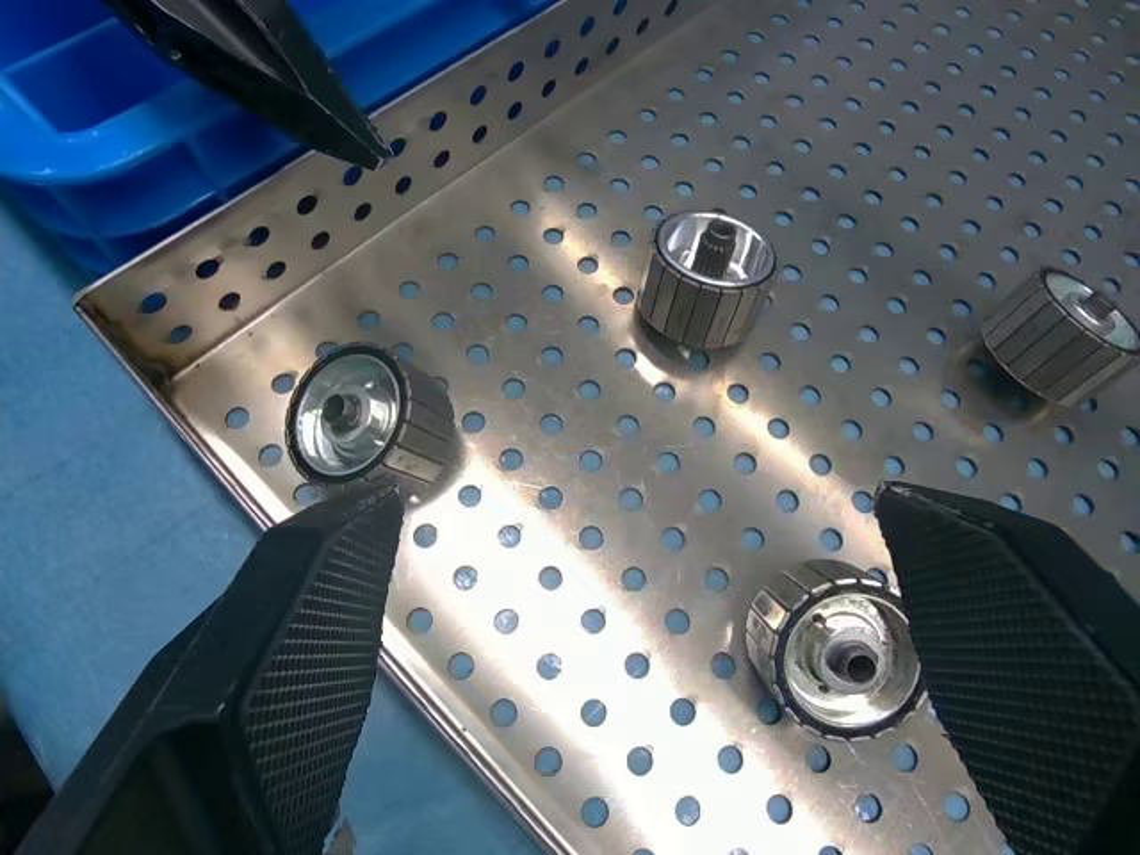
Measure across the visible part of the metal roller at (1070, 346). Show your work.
Actual size ~ 3.6 cm
Endpoints: (1014, 290), (1106, 382)
Apparent size = sqrt((1106 - 1014)**2 + (382 - 290)**2) = 130 px
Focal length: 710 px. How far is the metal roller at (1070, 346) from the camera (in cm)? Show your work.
Depth = focal length * actual size / apparent size = 710 * 3.6 / 130 = 19.7 cm
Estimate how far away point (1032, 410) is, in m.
0.224
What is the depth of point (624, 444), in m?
0.207
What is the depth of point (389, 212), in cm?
22.6
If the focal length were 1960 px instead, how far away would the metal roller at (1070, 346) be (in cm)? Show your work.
Depth = focal length * actual size / apparent size = 1960 * 3.6 / 130 = 54.3 cm
